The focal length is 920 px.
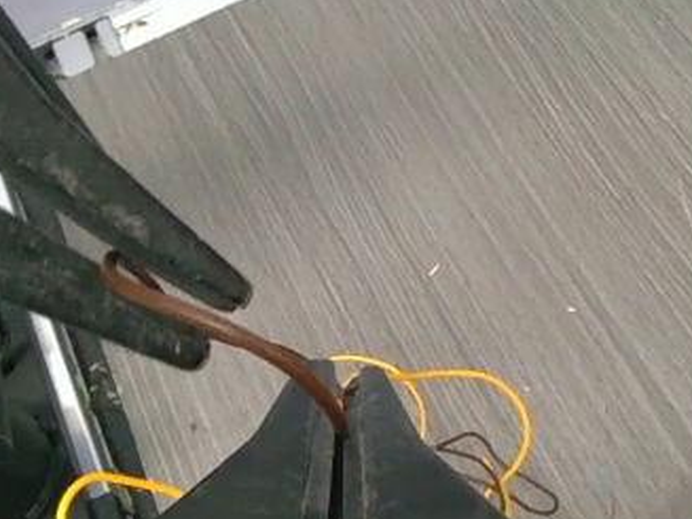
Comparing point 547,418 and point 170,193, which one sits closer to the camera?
point 547,418

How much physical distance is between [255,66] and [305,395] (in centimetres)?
43.1

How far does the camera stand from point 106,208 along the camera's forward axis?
0.109 meters

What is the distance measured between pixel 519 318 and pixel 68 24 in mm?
375

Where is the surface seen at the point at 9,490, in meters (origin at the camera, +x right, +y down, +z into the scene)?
(-0.143, 0.099, 0.389)

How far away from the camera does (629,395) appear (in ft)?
1.361

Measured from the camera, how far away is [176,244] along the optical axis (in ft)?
0.379

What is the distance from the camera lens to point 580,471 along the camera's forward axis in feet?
1.322

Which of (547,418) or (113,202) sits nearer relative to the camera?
(113,202)

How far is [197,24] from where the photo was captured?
556 mm

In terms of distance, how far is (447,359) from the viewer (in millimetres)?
436

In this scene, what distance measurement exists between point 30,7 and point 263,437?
571 mm

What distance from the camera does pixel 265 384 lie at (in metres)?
0.444

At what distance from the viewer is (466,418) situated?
0.421 m

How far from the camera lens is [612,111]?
0.484 m

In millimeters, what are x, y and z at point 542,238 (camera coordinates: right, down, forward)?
(98, -10, 457)

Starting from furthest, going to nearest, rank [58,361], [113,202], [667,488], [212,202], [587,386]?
[212,202] > [58,361] > [587,386] > [667,488] > [113,202]

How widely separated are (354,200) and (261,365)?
101mm

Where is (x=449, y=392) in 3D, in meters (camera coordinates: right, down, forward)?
(0.049, 0.063, 0.428)

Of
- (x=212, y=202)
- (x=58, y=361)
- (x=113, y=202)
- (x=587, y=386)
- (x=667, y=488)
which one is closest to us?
(x=113, y=202)

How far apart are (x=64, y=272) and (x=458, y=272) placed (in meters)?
0.358
